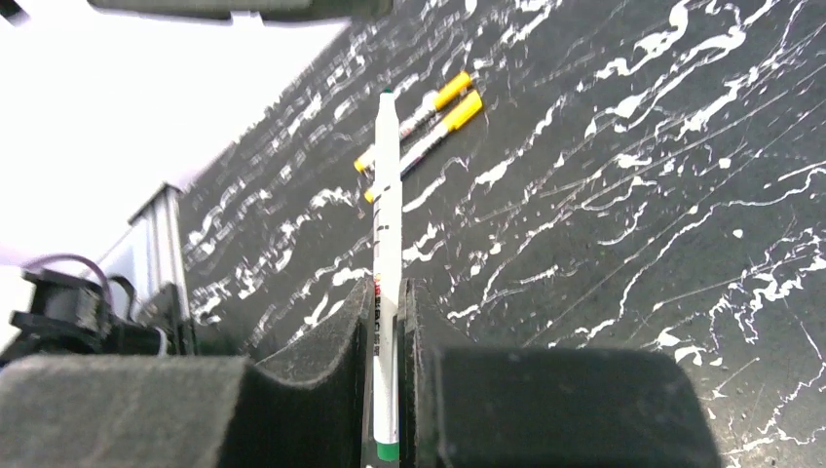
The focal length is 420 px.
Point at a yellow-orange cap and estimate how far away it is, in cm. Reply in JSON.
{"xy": [460, 82], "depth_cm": 40.2}
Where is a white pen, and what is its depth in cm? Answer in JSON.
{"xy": [388, 146], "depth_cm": 14.3}
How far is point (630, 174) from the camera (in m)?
0.29
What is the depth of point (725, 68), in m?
0.28
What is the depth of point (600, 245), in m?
0.28
